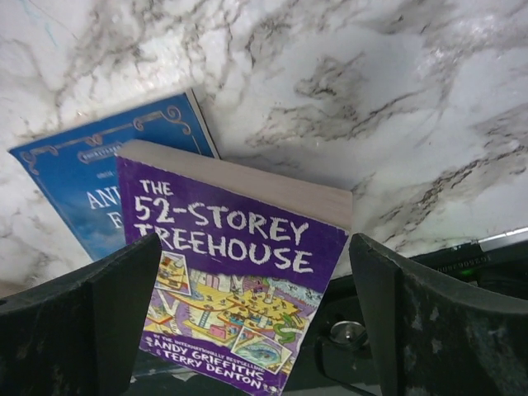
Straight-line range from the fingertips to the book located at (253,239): 3.1 centimetres.
